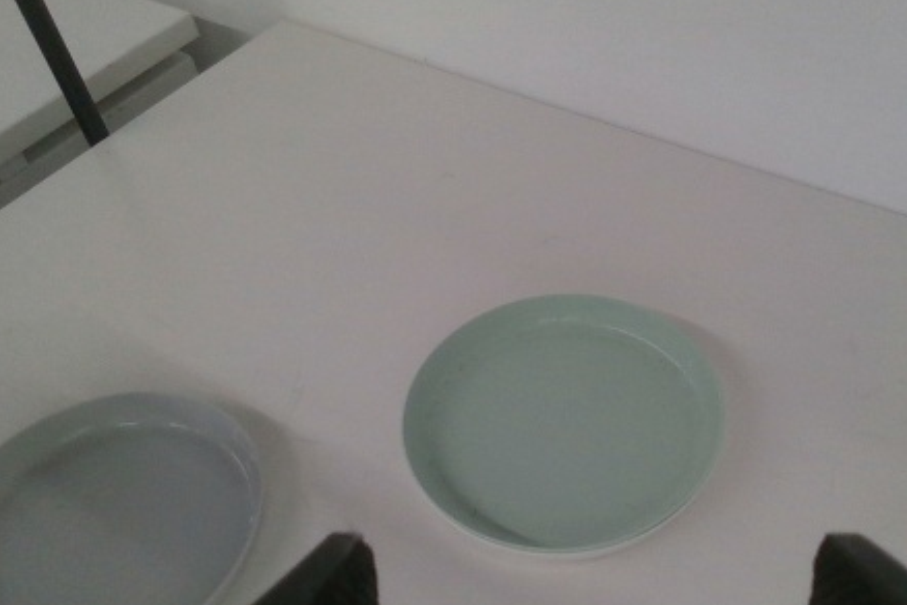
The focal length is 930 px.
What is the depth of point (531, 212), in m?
0.686
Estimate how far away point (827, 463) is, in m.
0.520
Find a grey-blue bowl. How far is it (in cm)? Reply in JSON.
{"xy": [90, 533], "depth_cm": 52.9}
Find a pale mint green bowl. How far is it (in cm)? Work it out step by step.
Location: (562, 421)
Edge pixels: (404, 423), (721, 423)
Size in pixels = 721 - 404 = 317 px
Real size ≈ 18.3 cm
Distance = focal length · real size / size in pixels = 930 · 18.3 / 317 = 53.7 cm
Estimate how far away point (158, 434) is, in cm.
57.4
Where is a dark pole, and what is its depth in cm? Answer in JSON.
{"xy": [61, 56], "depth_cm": 74.9}
